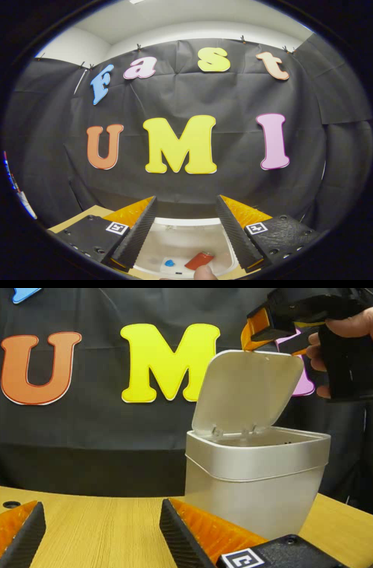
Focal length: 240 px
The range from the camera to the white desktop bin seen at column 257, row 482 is 25.6 centimetres.
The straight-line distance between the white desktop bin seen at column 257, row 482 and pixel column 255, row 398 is 19.3 centimetres.
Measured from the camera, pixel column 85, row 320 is 64.8 centimetres away.
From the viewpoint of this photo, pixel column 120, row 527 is 48.3 centimetres away.
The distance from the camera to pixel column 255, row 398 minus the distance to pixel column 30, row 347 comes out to -19.4 centimetres.
